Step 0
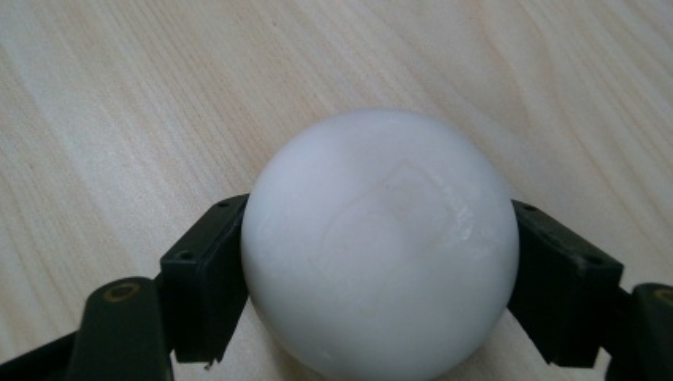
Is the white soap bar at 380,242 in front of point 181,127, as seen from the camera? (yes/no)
yes

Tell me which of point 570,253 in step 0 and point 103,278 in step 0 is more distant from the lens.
point 103,278 in step 0

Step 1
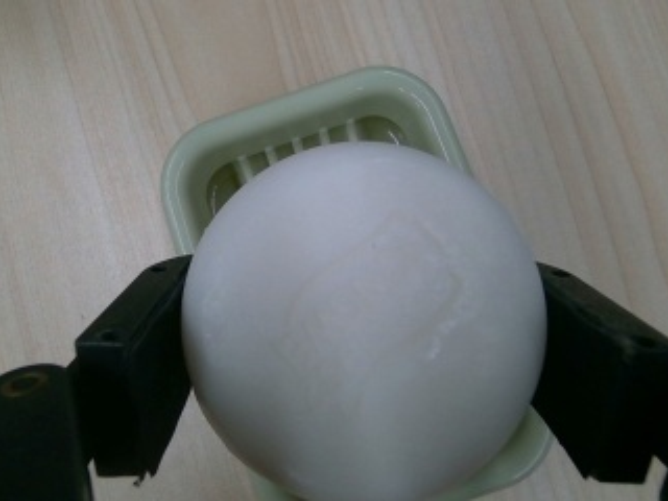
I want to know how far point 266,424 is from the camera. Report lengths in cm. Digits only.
7.0

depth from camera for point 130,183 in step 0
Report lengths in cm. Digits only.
11.3

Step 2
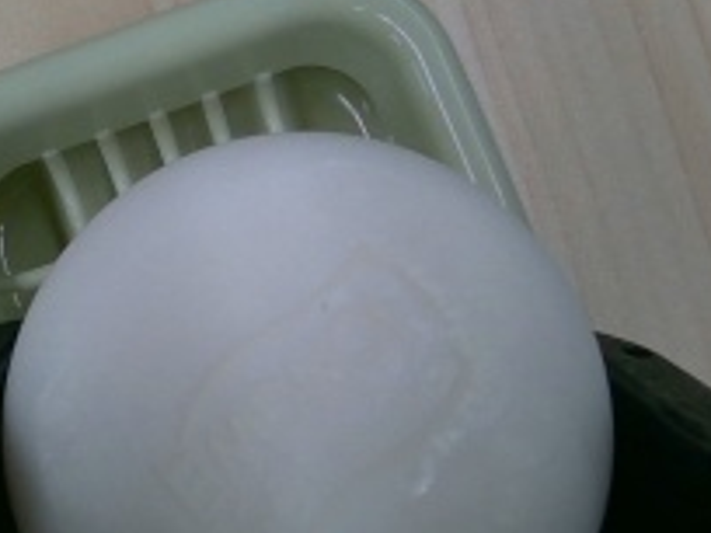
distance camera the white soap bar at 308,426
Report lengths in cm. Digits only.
6.8

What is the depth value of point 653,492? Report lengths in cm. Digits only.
8.0

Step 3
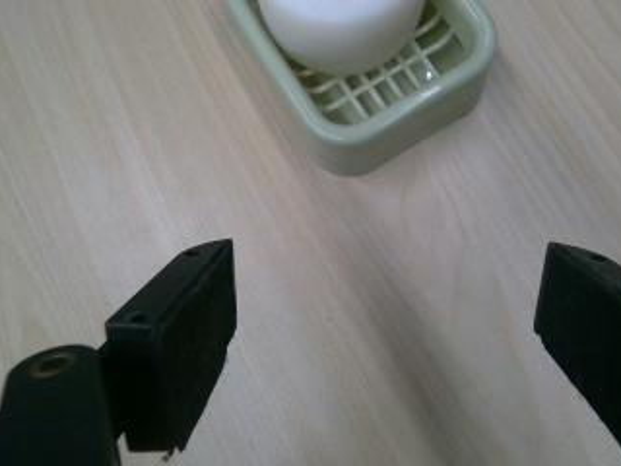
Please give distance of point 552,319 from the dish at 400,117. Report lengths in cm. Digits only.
9.5

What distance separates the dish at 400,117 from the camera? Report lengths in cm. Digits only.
15.6

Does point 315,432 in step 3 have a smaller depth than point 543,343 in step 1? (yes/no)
no

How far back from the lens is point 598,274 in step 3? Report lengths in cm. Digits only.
7.3

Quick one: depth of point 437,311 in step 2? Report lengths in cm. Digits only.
7.3

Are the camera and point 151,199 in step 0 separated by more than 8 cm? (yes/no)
yes

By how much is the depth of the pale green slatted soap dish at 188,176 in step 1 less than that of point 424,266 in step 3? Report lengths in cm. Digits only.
5.1

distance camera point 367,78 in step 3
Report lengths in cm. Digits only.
17.8

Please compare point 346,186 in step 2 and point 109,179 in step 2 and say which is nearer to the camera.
point 346,186 in step 2

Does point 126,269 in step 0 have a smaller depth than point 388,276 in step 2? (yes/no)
no

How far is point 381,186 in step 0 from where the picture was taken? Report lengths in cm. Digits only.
6.9

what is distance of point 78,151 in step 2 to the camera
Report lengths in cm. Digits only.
11.2

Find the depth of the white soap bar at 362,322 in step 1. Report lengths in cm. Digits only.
6.9

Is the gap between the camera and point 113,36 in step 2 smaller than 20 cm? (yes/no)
yes

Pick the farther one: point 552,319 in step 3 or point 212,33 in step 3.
point 212,33 in step 3

